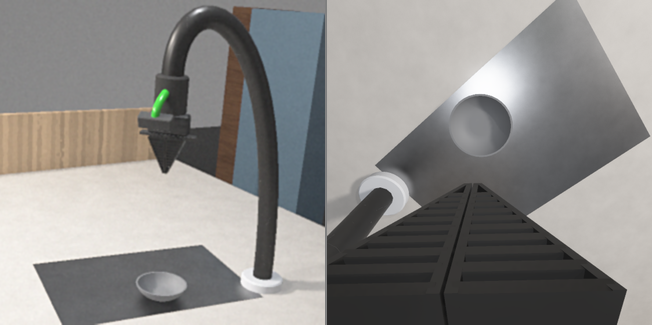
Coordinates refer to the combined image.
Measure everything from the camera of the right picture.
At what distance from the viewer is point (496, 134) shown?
370mm

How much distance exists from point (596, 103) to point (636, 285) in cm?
48.4

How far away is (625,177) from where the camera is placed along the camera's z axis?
41.1cm

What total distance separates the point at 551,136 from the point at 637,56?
0.579 feet

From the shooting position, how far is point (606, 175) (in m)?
0.409

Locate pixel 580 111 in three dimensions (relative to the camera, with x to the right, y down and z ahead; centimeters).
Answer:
(15.7, -8.7, 36.0)

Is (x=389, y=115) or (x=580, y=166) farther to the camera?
(x=580, y=166)

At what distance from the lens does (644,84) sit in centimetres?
34.4

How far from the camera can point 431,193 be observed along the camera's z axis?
0.423m

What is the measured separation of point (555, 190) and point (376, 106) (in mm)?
364

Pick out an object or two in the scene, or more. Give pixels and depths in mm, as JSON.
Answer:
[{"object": "bowl", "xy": [480, 125], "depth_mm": 365}]

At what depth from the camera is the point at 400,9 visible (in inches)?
11.96

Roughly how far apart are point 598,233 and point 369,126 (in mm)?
513

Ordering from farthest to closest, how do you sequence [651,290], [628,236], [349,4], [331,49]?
[651,290] > [628,236] > [331,49] > [349,4]

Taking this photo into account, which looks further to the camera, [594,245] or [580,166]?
[594,245]

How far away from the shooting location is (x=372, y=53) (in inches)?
12.83

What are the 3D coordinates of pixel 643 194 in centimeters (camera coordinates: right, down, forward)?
(31.3, 6.5, 42.6)

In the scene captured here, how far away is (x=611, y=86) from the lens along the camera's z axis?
0.345 meters
